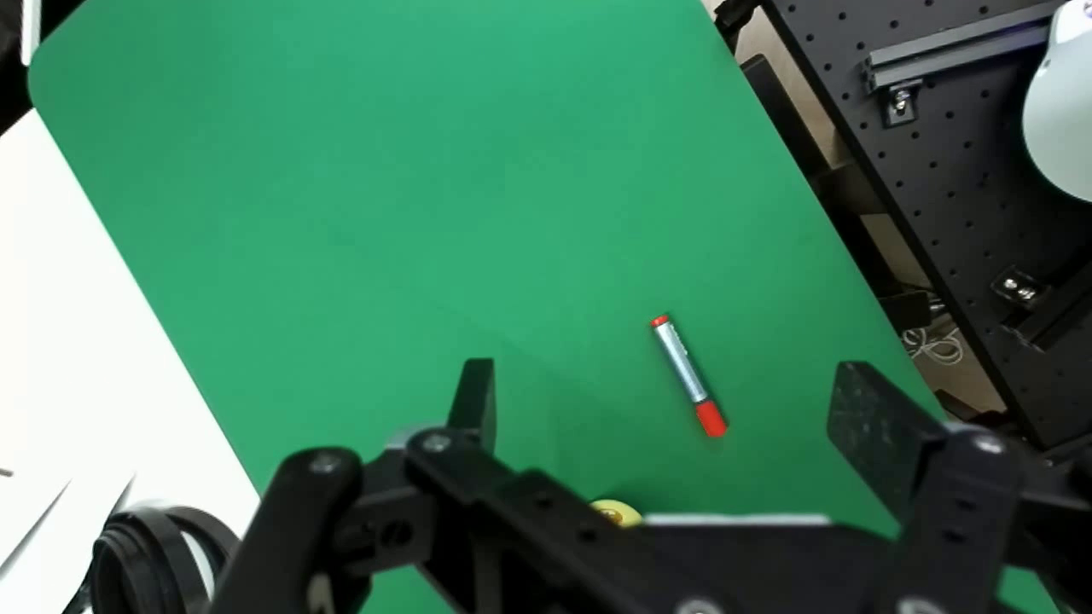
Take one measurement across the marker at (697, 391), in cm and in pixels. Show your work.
Actual size ~ 12.9 cm
Edge pixels: (659, 316), (719, 435)
Size in the image = sqrt((719 - 659)**2 + (435 - 316)**2) = 133 px
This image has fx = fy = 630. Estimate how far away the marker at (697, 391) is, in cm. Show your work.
Distance = focal length * actual size / size in the image = 630 * 12.9 / 133 = 61.1 cm
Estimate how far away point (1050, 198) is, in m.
0.523
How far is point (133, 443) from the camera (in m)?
0.800
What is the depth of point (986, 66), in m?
0.518
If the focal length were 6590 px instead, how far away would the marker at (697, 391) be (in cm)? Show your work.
Distance = focal length * actual size / size in the image = 6590 * 12.9 / 133 = 639.2 cm
